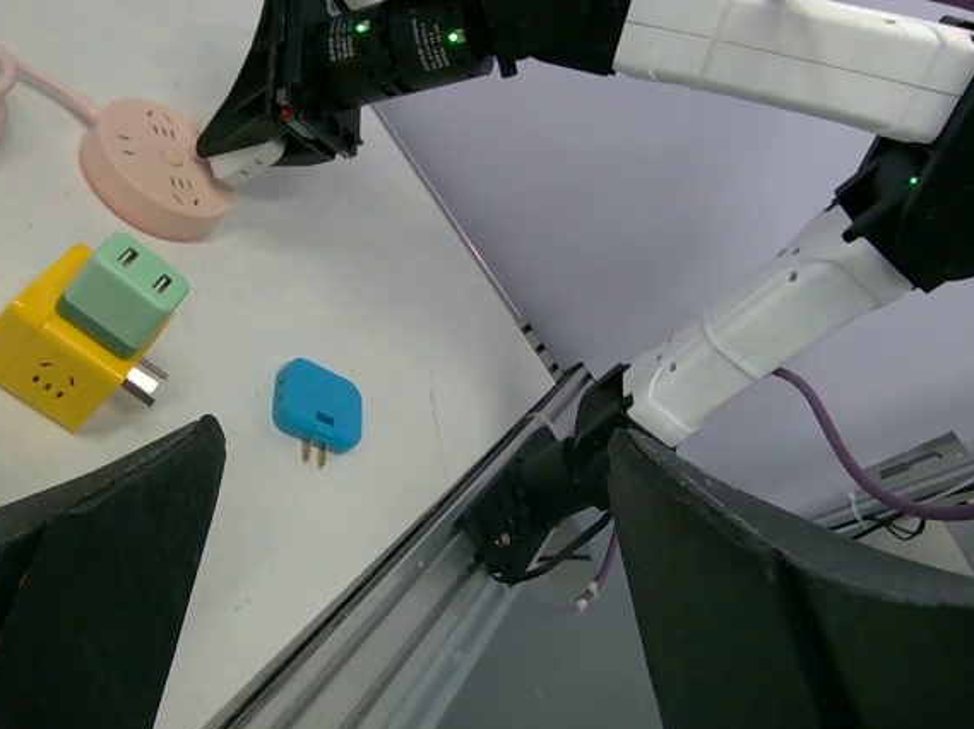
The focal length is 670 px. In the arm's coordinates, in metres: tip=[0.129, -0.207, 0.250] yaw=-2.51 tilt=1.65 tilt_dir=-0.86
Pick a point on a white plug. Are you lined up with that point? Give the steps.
White plug: pixel (242, 161)
Going straight down, the gripper lands at: (12, 699)
Gap right in the picture: about -0.022 m (as if seen from straight overhead; perspective puts the point's pixel right of the landing spot)
Gap up in the picture: about 0.326 m
Picture right, in the arm's axes = (cos(yaw), sin(yaw)) = (cos(-2.51), sin(-2.51)) = (-0.807, -0.590)
Picture up, in the arm's axes = (-sin(yaw), cos(yaw)) = (0.590, -0.807)
Move = gap right * picture right + gap up * picture up = -0.022 * (-0.807, -0.590) + 0.326 * (0.590, -0.807) = (0.210, -0.250) m
Target = tip + move = (0.129, -0.207) + (0.210, -0.250) = (0.339, -0.457) m
Distance to move = sqrt(0.210^2 + (-0.250)^2) = 0.326 m
Lined up (within 0.02 m)? 0.326 >= 0.02, so no
